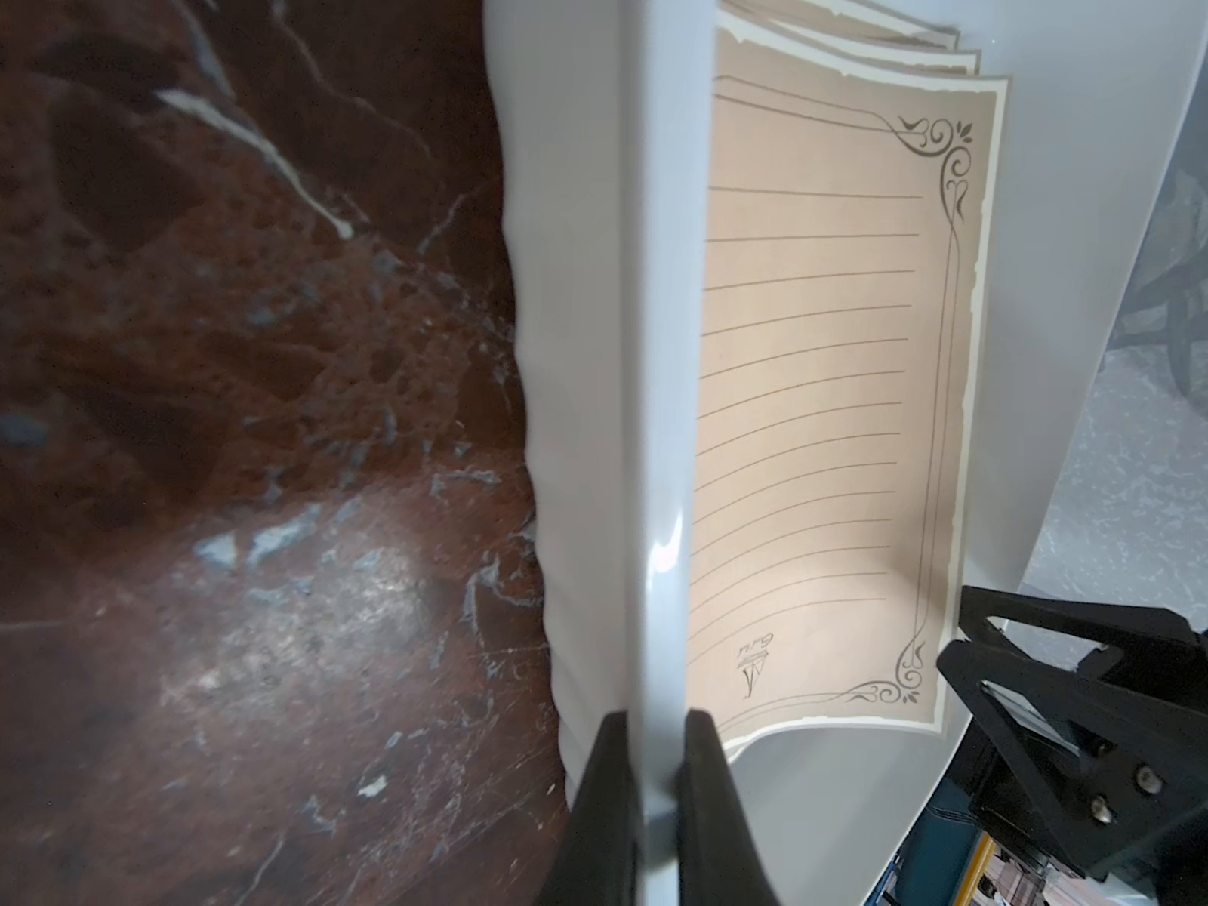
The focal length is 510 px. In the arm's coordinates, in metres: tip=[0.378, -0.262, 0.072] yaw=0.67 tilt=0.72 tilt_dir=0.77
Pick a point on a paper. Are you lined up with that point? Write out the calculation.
Paper: pixel (851, 199)
Spot straight below the gripper: (512, 580)
Gap right in the image ~ 0.116 m
Gap up in the image ~ 0.089 m
Image right, in the arm's axes = (cos(yaw), sin(yaw)) = (cos(0.67), sin(0.67)) = (0.784, 0.621)
Image up, in the arm's axes = (-sin(yaw), cos(yaw)) = (-0.621, 0.784)
Move = gap right * image right + gap up * image up = 0.116 * (0.784, 0.621) + 0.089 * (-0.621, 0.784) = (0.036, 0.142) m
New position = tip + move = (0.378, -0.262) + (0.036, 0.142) = (0.414, -0.120) m
Distance to move = sqrt(0.036**2 + 0.142**2) = 0.146 m
Lined up (within 0.02 m)? 0.146 >= 0.02, so no
